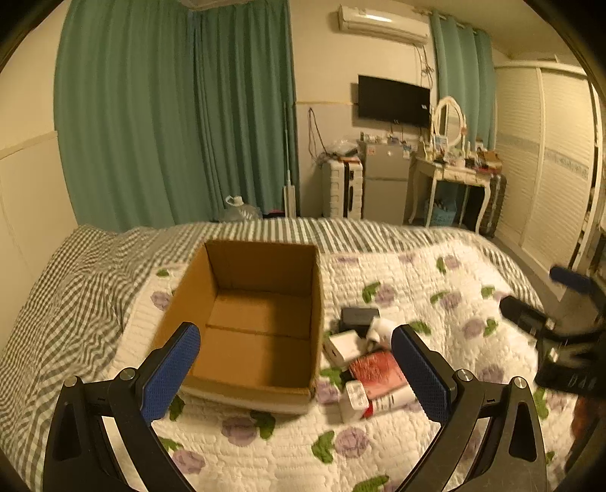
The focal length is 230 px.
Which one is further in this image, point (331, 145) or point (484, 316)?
point (331, 145)

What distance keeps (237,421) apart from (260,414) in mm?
31

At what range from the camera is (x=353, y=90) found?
1629 millimetres

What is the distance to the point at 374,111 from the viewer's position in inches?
65.79

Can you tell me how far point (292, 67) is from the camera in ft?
5.088

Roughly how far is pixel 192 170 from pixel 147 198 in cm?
74.2

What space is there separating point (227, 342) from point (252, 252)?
0.146m

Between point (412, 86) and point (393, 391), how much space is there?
235.7cm

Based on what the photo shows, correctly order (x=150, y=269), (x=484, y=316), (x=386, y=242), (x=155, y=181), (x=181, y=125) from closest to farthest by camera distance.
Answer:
(x=484, y=316) → (x=150, y=269) → (x=386, y=242) → (x=155, y=181) → (x=181, y=125)

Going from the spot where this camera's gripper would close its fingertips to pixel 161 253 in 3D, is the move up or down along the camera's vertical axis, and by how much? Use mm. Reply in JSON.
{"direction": "up", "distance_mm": 48}

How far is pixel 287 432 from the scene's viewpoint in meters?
0.227

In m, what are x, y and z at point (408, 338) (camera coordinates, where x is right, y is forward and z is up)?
(0.052, 0.092, -0.036)

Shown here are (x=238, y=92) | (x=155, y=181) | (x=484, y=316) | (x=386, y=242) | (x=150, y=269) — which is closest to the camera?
(x=484, y=316)

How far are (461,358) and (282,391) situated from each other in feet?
0.937

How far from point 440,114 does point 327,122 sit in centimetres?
113.6

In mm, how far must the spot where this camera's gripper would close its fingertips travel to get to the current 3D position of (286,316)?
246

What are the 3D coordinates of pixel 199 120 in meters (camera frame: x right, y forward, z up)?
(-0.902, 1.794, 1.312)

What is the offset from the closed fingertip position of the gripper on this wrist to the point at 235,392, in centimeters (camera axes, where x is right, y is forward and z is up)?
(-5.7, 6.5, -9.6)

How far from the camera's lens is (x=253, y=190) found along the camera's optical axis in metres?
2.251

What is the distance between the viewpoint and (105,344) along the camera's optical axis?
10.15 inches

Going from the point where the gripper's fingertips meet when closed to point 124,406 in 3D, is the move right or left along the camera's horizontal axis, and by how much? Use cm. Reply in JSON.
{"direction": "left", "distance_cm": 5.3}

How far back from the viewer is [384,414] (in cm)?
24.2

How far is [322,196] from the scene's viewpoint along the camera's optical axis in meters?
2.203

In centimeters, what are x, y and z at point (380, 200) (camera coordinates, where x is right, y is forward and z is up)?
(71.6, 180.5, 48.8)

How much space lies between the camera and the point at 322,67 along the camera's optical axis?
1.535 meters

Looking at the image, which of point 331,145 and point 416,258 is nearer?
point 416,258

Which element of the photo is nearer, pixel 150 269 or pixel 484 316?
pixel 484 316
